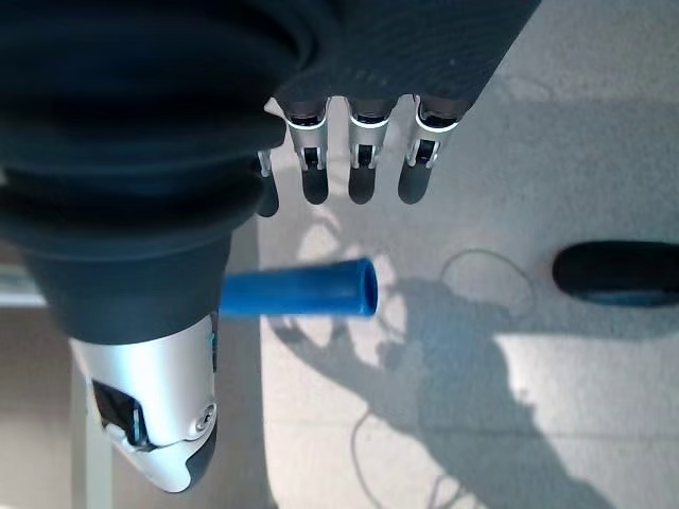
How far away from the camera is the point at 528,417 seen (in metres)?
0.396

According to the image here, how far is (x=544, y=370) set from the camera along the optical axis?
39.7 centimetres

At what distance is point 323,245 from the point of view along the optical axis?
1.522 feet

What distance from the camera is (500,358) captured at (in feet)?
1.345

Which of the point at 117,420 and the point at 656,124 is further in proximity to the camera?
the point at 656,124

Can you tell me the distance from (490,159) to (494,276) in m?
0.152

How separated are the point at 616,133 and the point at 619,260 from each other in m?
0.161

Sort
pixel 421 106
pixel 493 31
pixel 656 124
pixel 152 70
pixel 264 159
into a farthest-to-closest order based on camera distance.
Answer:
pixel 656 124
pixel 264 159
pixel 421 106
pixel 493 31
pixel 152 70

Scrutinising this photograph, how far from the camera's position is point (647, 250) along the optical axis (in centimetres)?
36.5

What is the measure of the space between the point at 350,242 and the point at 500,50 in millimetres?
380

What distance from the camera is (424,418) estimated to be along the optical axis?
0.424 meters

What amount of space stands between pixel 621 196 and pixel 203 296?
1.649 feet

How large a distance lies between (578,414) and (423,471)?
0.191 meters

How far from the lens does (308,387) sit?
18.16 inches

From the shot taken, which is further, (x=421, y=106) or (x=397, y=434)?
(x=397, y=434)

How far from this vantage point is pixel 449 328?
1.402 feet

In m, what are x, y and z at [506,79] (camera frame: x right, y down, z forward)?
(0.239, -0.251, 0.438)

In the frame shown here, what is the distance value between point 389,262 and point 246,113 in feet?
1.324

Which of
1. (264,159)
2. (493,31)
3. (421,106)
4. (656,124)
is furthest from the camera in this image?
(656,124)

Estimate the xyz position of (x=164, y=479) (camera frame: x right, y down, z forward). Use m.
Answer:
(-0.054, 0.071, 0.115)

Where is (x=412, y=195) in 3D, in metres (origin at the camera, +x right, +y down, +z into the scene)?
(0.052, -0.044, 0.196)

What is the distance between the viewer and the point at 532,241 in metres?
0.415

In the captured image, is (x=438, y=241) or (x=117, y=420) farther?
(x=438, y=241)
